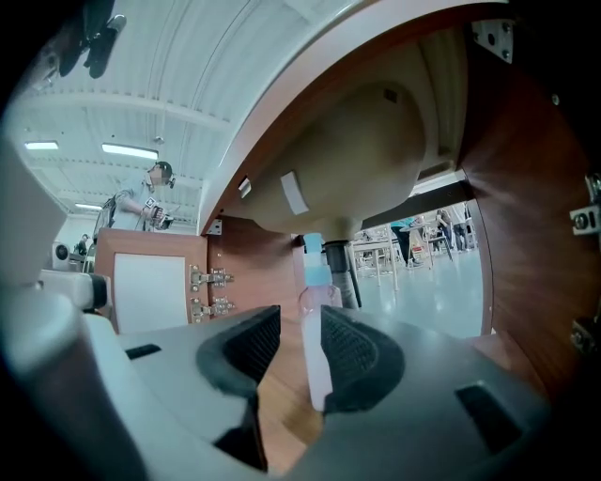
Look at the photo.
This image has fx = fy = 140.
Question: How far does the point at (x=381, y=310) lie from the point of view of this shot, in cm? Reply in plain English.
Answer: Looking through the camera, the point at (x=381, y=310) is about 63.4 centimeters away.

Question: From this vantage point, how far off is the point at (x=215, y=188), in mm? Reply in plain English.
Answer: In camera coordinates, the point at (x=215, y=188) has a depth of 197 millimeters.

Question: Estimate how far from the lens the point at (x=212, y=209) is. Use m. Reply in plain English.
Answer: The point at (x=212, y=209) appears at a camera distance of 0.195 meters.

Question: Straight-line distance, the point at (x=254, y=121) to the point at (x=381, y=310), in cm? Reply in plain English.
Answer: The distance separating the point at (x=254, y=121) and the point at (x=381, y=310) is roughly 85.7 centimeters.

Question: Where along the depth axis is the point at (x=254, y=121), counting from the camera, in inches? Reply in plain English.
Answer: From the lens, the point at (x=254, y=121) is about 4.1 inches away.

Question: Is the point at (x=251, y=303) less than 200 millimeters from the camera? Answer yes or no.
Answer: No.

